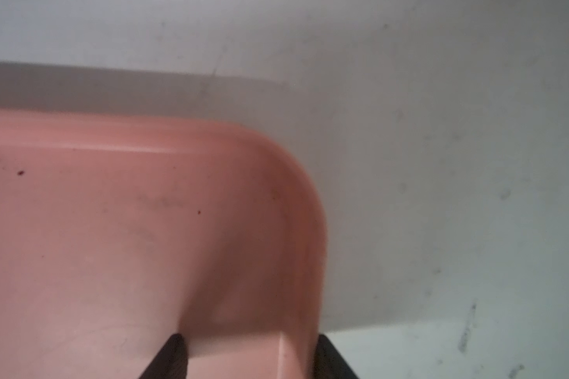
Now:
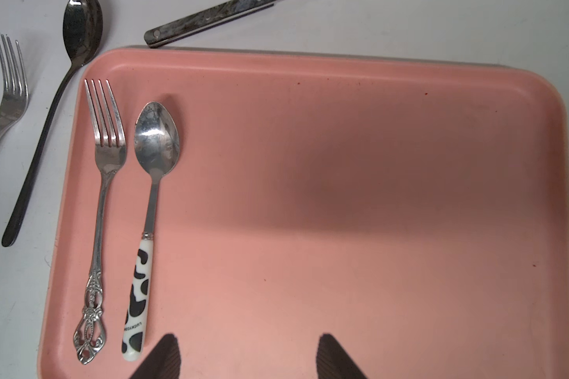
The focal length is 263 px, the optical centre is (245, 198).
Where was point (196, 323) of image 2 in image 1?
out of view
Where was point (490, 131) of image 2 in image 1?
[192, 258]
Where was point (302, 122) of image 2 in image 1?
out of view
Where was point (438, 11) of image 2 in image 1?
out of view
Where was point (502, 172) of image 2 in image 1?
[216, 337]
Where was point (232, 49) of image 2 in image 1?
out of view
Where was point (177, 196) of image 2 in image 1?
out of view
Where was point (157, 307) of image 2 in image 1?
out of view
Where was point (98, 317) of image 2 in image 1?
out of view
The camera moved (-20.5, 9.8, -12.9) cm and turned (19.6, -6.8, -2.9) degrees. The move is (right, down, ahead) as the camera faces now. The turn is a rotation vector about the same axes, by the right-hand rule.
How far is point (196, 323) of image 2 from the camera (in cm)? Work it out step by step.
Same point in image 1: out of view, so can't triangulate
Depth: about 20.5 cm
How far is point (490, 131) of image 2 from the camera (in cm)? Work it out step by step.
Same point in image 1: (192, 258)
Lens distortion: small
With the camera's turn undone = (192, 258) rotated by (-19.6, 6.8, 2.9) degrees = (213, 360)
Disparity in x = 213 - 490 = -277 px
Pixels from centre = 213 - 245 = -32 px
Depth = (focal length * move right - pixels from centre * move ahead) / disparity = (263 * (-20.5) - (-32) * (-12.9)) / (-277) = (-5391.5 - 412.8) / (-277) = -5804.3 / (-277) = 21.0 cm
